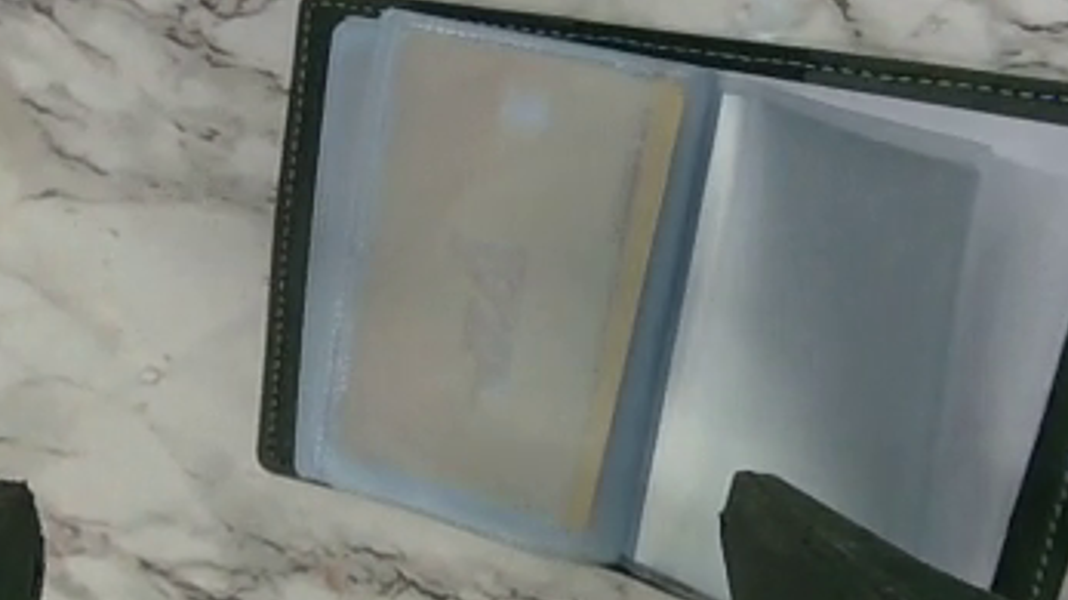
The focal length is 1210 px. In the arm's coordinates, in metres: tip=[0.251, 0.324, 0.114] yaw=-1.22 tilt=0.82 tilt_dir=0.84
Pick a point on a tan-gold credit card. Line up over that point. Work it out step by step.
Tan-gold credit card: at (524, 155)
Going straight down, the gripper lands at: (601, 384)
Gap right in the image ≈ -0.014 m
Gap up in the image ≈ 0.041 m
Image right, in the arm's axes = (cos(yaw), sin(yaw)) = (cos(-1.22), sin(-1.22)) = (0.344, -0.939)
Image up, in the arm's axes = (-sin(yaw), cos(yaw)) = (0.939, 0.344)
Move = gap right * image right + gap up * image up = -0.014 * (0.344, -0.939) + 0.041 * (0.939, 0.344) = (0.034, 0.027) m
Goal = tip + move = (0.251, 0.324) + (0.034, 0.027) = (0.285, 0.351) m
Distance to move = sqrt(0.034^2 + 0.027^2) = 0.043 m
Lined up before the move (within 0.02 m)? 0.043 >= 0.02, so no
